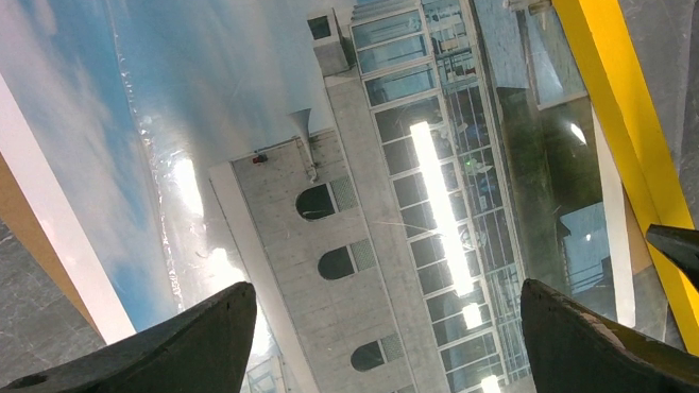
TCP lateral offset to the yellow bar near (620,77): right 12.4 cm
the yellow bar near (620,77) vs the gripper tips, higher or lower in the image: higher
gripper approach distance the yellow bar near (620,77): 13.4 cm
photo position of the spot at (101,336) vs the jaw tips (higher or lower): lower
